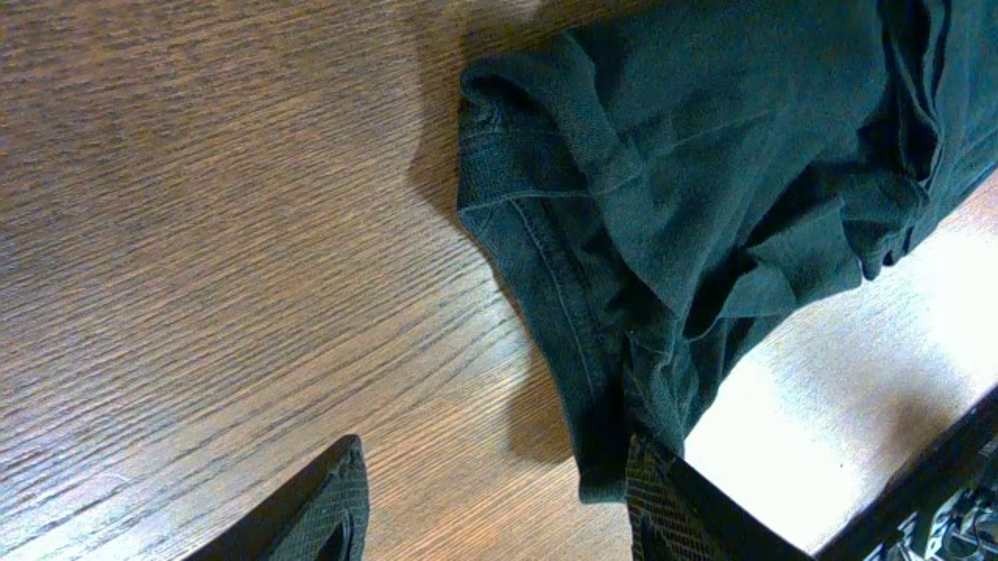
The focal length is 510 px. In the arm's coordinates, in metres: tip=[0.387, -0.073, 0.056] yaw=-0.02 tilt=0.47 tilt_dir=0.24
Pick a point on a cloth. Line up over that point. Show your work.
Cloth: pixel (729, 148)
Spot straight below the gripper: (397, 324)
Gap right in the picture: about 0.104 m
Gap up in the picture: about 0.051 m
Picture right, in the arm's axes = (cos(yaw), sin(yaw)) = (cos(-0.02), sin(-0.02)) = (1.000, -0.020)
Picture up, in the arm's axes = (-sin(yaw), cos(yaw)) = (0.020, 1.000)
Move = gap right * picture right + gap up * picture up = 0.104 * (1.000, -0.020) + 0.051 * (0.020, 1.000) = (0.105, 0.049) m
Target = tip + move = (0.387, -0.073) + (0.105, 0.049) = (0.492, -0.024) m
Length of the move = sqrt(0.105^2 + 0.049^2) = 0.116 m
Lined up already (within 0.02 m)? 0.116 >= 0.02, so no
